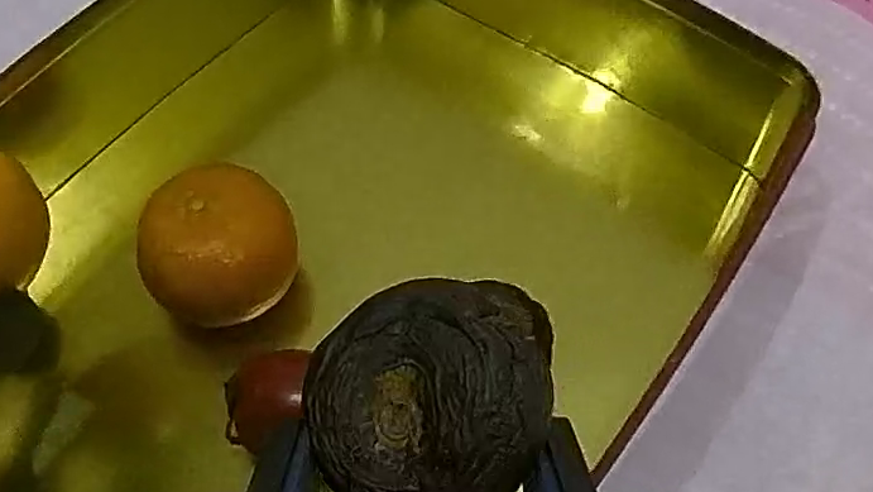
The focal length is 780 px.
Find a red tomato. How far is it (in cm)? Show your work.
Position in the image: (265, 390)
Edge pixels: (255, 452), (270, 352)
Span in pixels = √((270 - 255)² + (452 - 352)²) = 101 px
Actual span ≈ 2.2 cm
Distance = focal length · actual span / span in pixels = 780 · 2.2 / 101 = 17.0 cm
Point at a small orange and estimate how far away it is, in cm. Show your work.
Position in the image: (216, 235)
Edge pixels: (217, 163), (217, 326)
Span in pixels = 326 - 163 = 163 px
Actual span ≈ 4.0 cm
Distance = focal length · actual span / span in pixels = 780 · 4.0 / 163 = 19.1 cm
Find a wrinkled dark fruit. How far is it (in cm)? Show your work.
Position in the image: (426, 396)
Edge pixels: (303, 402), (552, 402)
Span in pixels = 552 - 303 = 249 px
Actual span ≈ 3.7 cm
Distance = focal length · actual span / span in pixels = 780 · 3.7 / 249 = 11.6 cm
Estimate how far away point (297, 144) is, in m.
0.231
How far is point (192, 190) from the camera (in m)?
0.185
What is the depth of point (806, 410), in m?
0.182
